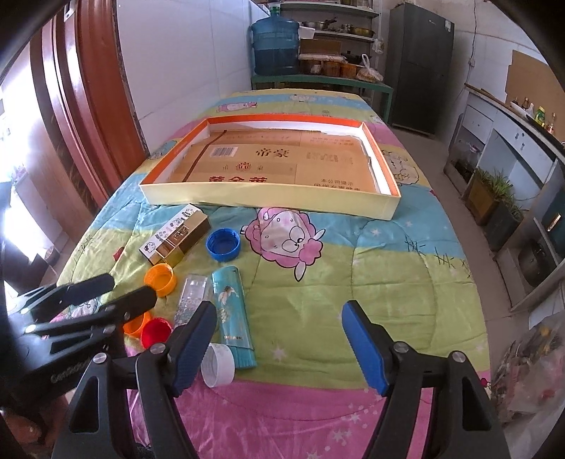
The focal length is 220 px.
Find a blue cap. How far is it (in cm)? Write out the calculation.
Position in the image: (223, 244)
Edge pixels: (205, 247), (240, 243)
Apparent span = sqrt((240 - 205)^2 + (247 - 243)^2) = 35 px
Physical span ≈ 3.2 cm
Distance from the camera = focal length * physical span / apparent span = 220 * 3.2 / 35 = 20.1 cm
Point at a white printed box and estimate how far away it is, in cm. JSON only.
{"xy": [166, 233], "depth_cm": 19.9}
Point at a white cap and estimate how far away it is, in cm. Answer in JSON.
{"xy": [217, 365], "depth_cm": 11.3}
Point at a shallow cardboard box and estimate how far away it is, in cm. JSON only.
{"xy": [268, 201], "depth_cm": 22.0}
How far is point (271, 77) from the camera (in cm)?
93.8
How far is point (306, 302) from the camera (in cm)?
16.3
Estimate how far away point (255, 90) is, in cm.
67.1
